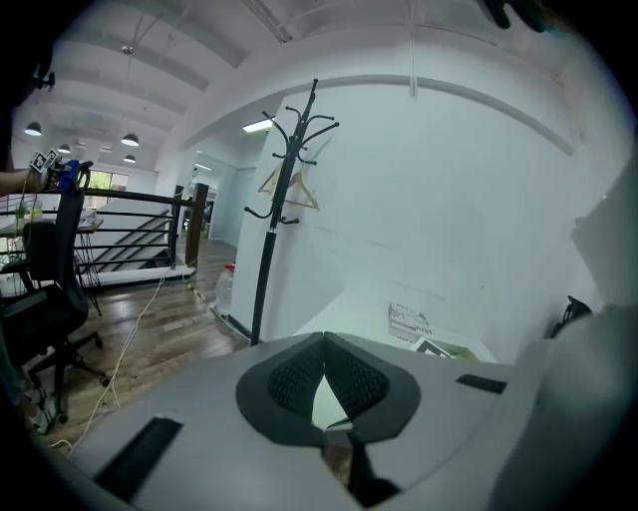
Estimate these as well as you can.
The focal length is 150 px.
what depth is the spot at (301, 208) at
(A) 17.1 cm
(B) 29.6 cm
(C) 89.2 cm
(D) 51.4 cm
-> C
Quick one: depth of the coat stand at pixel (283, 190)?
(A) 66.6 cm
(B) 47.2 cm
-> A
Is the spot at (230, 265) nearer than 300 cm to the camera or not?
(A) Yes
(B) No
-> A
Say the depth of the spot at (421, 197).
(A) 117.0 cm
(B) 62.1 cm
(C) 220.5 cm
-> B
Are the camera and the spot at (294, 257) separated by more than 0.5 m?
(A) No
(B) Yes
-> B
